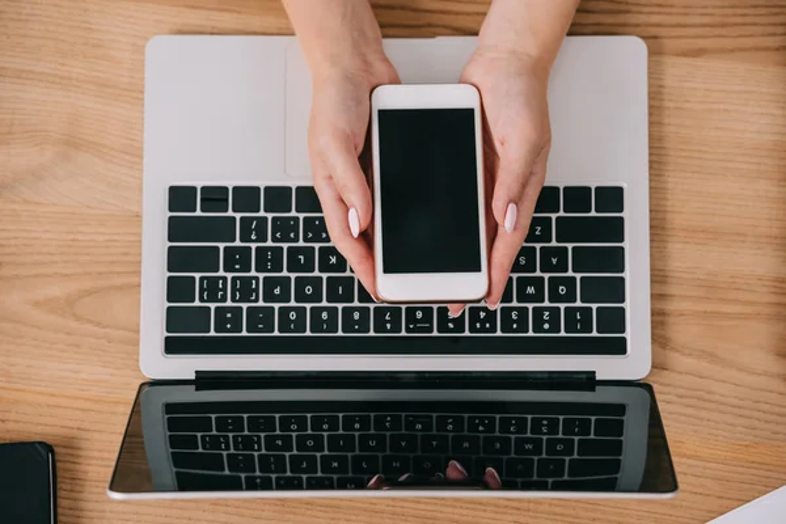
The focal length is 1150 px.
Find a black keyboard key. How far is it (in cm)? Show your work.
Position in the image: (590, 229)
Edge pixels: (557, 229), (624, 229)
Span in the image = 624 - 557 = 67 px
True span ~ 4.0 cm
Depth = focal length * true span / span in the image = 1150 * 4.0 / 67 = 68.7 cm
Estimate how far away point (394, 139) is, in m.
0.661
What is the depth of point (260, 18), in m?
0.726
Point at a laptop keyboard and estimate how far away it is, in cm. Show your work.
Position in the image: (322, 299)
Edge pixels: (169, 275), (625, 287)
Span in the image = sqrt((625 - 169)**2 + (287 - 275)**2) = 456 px
True span ~ 27.5 cm
Depth = focal length * true span / span in the image = 1150 * 27.5 / 456 = 69.4 cm
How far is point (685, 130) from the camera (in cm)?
71.9
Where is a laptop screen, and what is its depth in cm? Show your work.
Position in the image: (393, 440)
Edge pixels: (122, 444), (664, 440)
Span in the image = sqrt((664 - 122)**2 + (444 - 440)**2) = 542 px
True span ~ 31.8 cm
Depth = focal length * true span / span in the image = 1150 * 31.8 / 542 = 67.5 cm
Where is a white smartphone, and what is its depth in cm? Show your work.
Position in the image: (429, 194)
Edge pixels: (423, 84), (431, 301)
Span in the image = sqrt((431 - 423)**2 + (301 - 84)**2) = 217 px
True span ~ 12.5 cm
Depth = focal length * true span / span in the image = 1150 * 12.5 / 217 = 66.2 cm
